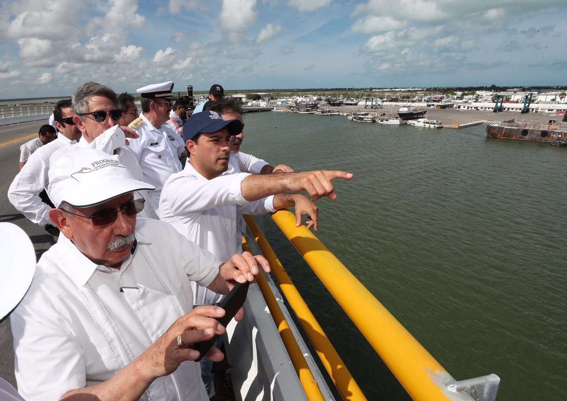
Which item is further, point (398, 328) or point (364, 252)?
point (364, 252)

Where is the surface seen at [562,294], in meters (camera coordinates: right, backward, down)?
(10.06, -11.09, 3.39)

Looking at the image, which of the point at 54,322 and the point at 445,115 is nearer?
the point at 54,322

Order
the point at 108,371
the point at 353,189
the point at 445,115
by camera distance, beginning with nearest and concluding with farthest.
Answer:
the point at 108,371, the point at 353,189, the point at 445,115

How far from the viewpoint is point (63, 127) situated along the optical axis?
4.23 metres

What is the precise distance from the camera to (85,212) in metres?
1.29

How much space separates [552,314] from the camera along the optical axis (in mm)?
10219

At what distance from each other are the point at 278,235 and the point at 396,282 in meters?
5.09

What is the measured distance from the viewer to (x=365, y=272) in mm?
11742

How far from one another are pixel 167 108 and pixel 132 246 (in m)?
3.74

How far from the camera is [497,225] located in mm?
15578

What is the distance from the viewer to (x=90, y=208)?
1.29 metres

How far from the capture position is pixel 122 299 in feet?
4.36

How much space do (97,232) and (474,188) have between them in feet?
80.3

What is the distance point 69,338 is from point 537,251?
56.4ft

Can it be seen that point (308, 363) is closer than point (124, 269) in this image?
No

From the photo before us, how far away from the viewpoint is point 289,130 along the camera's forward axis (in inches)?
2047

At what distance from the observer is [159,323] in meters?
1.39

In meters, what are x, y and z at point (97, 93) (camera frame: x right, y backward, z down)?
(-1.97, -3.26, -1.13)

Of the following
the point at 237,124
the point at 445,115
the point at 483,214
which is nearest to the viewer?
the point at 237,124

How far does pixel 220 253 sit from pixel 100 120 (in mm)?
2194

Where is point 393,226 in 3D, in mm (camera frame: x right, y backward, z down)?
(5459, -15336, 1268)

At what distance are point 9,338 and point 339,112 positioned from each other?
81977 mm
